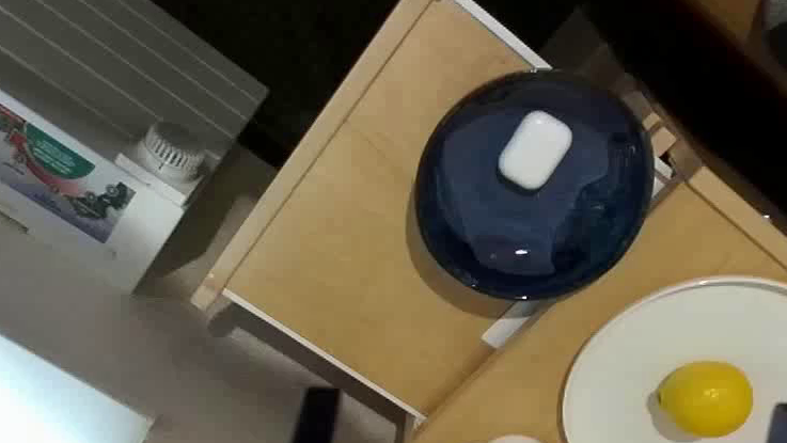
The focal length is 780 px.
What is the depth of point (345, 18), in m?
1.300
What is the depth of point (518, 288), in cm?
67.7
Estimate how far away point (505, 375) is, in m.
0.746
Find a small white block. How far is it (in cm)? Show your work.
Position in the image: (535, 148)
Edge pixels: (514, 182), (555, 117)
Span in pixels = √((555 - 514)² + (182 - 117)²) = 77 px
Physical span ≈ 6.2 cm
Distance = focal length × physical span / span in pixels = 780 × 6.2 / 77 = 62.8 cm
